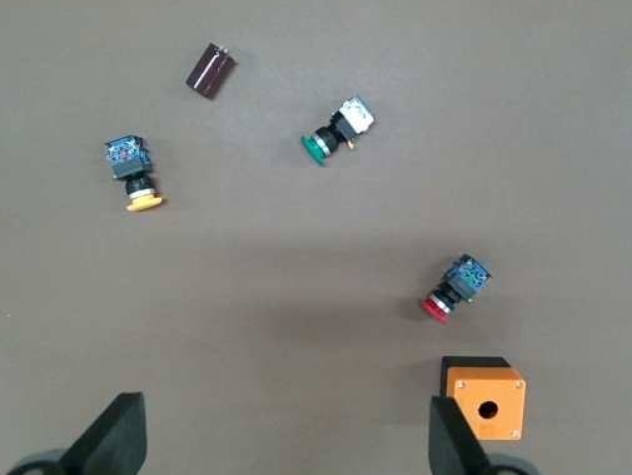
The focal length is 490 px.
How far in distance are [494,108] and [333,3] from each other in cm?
21.1

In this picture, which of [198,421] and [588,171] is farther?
[198,421]

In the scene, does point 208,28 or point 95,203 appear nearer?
point 208,28

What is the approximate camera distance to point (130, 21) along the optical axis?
52.6 centimetres

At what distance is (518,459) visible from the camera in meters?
0.60

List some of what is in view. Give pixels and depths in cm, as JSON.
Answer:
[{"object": "yellow button", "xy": [129, 173], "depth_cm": 52.6}]

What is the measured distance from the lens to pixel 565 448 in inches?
23.51

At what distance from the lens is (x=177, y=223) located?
0.56 m

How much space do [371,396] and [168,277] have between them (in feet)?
0.93

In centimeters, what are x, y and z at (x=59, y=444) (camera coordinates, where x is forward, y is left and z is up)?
(61.5, 32.4, -26.1)

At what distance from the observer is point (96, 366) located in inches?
23.46

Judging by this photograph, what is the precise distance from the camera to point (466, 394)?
0.52 metres

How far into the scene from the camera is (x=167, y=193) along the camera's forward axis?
0.56 metres

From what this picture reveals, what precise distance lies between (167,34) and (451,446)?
1.736 ft

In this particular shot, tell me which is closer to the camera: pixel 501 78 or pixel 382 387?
pixel 501 78

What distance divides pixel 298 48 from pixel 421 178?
0.649 feet

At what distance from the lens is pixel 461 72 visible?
52.5 cm

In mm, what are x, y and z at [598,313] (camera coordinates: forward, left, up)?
(567, -336, -91)
